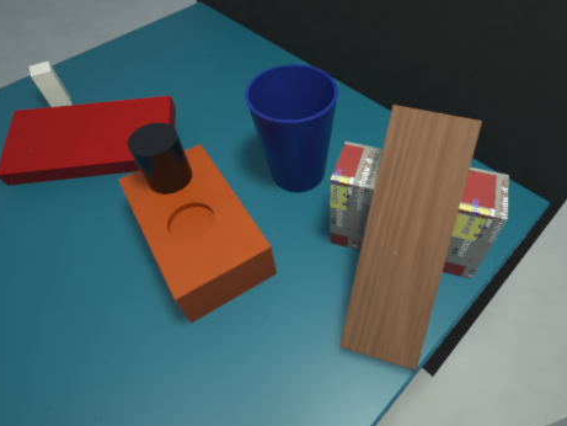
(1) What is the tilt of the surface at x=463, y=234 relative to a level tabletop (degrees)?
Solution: ~90°
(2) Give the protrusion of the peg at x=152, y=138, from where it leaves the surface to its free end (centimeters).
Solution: ~5.0 cm
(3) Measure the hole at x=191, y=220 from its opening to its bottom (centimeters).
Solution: ~0.7 cm
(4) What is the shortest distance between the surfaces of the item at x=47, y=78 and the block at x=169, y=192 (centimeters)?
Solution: ~21.2 cm
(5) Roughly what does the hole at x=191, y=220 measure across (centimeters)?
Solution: ~4.1 cm
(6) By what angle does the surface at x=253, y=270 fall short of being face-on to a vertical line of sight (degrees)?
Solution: ~90°
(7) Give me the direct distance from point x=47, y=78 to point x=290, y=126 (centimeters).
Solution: ~34.8 cm
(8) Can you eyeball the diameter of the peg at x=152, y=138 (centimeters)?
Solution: ~4.2 cm
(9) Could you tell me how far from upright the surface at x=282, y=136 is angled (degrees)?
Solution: ~7°
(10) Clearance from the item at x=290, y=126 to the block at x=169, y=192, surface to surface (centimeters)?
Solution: ~4.7 cm
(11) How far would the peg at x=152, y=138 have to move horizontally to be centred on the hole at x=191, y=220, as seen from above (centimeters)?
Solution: ~5.9 cm
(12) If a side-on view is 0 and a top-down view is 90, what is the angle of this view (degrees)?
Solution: ~54°
